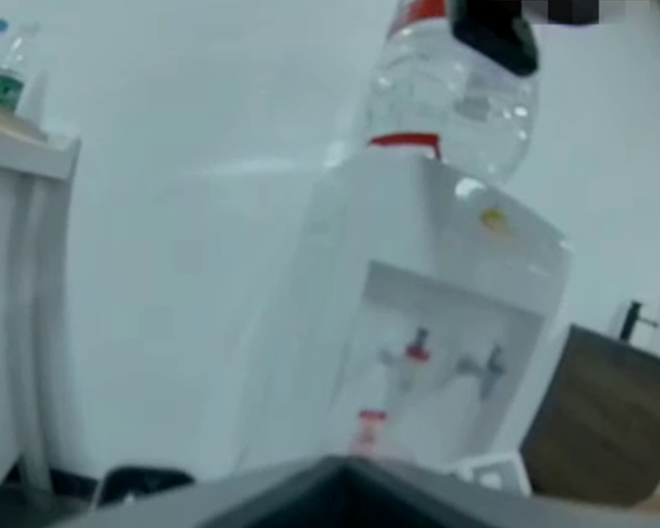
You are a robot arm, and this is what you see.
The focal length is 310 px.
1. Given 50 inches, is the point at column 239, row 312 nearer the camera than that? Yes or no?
Yes
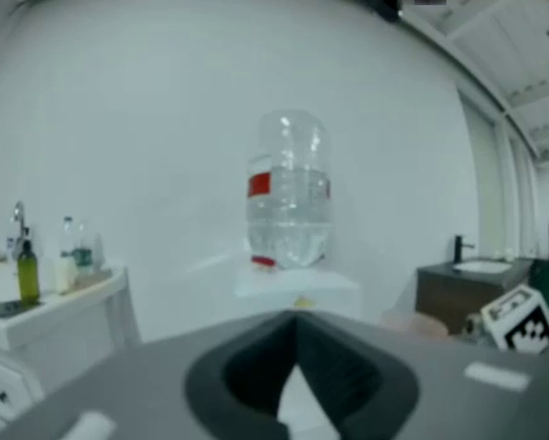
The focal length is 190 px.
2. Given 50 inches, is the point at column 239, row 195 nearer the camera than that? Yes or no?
Yes
